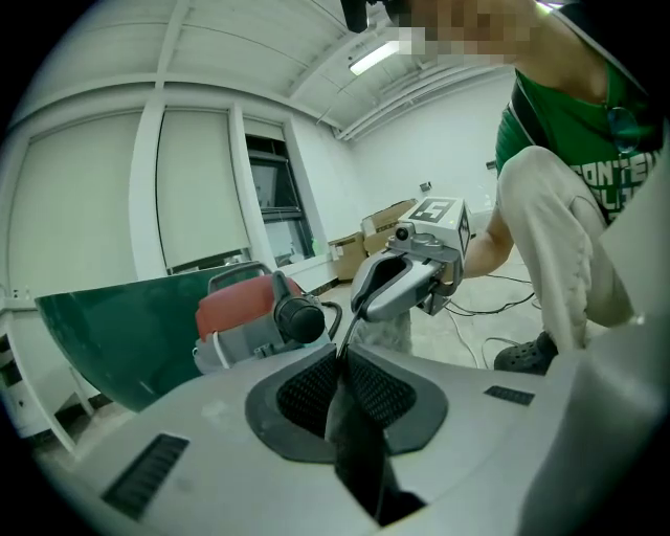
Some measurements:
**Question:** how far between the surface at (270, 307) and the surface at (385, 187)
**Answer:** Roughly 2.98 m.

**Question:** Depth of the surface at (385, 187) from the viewer?
**Answer:** Roughly 2.61 m.

**Question:** how far apart the surface at (395, 293) and the surface at (402, 164)
**Answer:** Roughly 3.02 m.

**Question:** Q: distance between the surface at (463, 292) and the surface at (237, 215)?
**Answer:** Roughly 1.91 m.

**Question:** Who is nearer to the camera, the surface at (395, 293) or the surface at (270, 307)?
**Answer:** The surface at (395, 293).

**Question:** I need to know if the surface at (237, 215) is closer than 2.9 m to the camera. Answer yes or no.
**Answer:** Yes.

